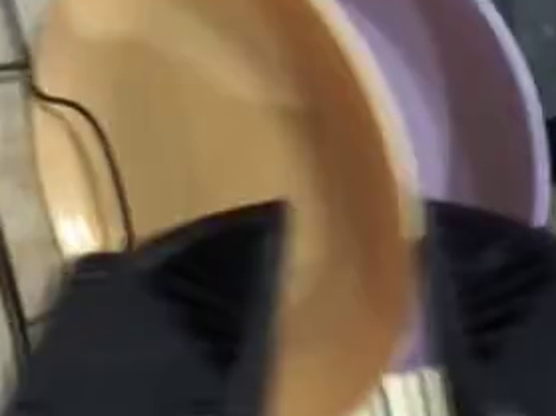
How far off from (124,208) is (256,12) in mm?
108

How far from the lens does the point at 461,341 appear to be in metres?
0.13

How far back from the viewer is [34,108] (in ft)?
0.94

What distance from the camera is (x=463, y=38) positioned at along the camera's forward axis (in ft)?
0.77

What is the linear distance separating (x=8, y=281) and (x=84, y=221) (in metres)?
0.08

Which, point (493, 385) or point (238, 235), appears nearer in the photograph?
point (493, 385)

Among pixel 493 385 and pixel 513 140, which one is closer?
pixel 493 385

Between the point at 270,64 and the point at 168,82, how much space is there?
0.05m

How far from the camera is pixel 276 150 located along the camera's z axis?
0.728 ft

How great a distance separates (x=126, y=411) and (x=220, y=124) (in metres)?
0.13

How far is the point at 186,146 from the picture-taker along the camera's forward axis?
0.819ft

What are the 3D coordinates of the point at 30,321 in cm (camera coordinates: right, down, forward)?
(-9.9, 4.5, 30.8)

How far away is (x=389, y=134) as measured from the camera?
172 millimetres

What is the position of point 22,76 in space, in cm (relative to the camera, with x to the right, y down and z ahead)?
(-10.2, -5.4, 30.1)

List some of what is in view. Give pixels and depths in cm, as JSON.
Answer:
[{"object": "purple plate", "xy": [445, 112], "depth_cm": 25.6}]

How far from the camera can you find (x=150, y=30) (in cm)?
24.0

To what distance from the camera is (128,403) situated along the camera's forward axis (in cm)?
11.9

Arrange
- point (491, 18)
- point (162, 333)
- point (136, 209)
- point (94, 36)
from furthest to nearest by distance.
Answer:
1. point (136, 209)
2. point (94, 36)
3. point (491, 18)
4. point (162, 333)
